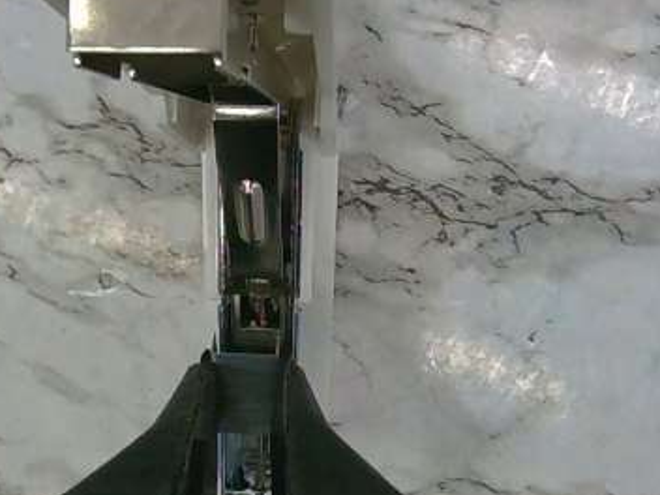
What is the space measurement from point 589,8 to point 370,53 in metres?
0.046

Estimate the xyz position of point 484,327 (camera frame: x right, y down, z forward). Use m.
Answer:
(0.037, 0.019, 0.178)

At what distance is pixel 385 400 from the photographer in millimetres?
183

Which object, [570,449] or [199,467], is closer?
[199,467]

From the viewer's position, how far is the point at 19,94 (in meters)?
0.166

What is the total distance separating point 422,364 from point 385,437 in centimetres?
2.2

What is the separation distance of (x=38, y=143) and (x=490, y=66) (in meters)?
0.103

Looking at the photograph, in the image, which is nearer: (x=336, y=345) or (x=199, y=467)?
(x=199, y=467)

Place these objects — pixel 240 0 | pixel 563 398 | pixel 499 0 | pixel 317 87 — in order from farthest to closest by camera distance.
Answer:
pixel 563 398 → pixel 499 0 → pixel 317 87 → pixel 240 0

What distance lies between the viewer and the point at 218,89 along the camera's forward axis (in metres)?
0.103

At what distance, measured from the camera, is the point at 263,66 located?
9.5cm

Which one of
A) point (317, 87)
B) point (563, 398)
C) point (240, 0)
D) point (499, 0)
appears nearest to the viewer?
point (240, 0)

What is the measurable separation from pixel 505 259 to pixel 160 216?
0.081 metres

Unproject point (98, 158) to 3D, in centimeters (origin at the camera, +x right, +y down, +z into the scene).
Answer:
(-5.4, -2.1, 16.9)

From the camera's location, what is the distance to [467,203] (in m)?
0.171

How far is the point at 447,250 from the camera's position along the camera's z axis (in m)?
0.173

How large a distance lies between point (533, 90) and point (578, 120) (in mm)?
12

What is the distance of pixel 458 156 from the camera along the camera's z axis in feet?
0.551

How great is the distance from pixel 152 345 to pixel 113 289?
1.7 cm

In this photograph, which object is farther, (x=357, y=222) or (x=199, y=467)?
(x=357, y=222)

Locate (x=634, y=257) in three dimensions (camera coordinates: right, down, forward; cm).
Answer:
(6.9, 0.3, 17.3)

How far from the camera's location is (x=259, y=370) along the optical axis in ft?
0.472

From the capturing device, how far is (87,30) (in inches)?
2.51
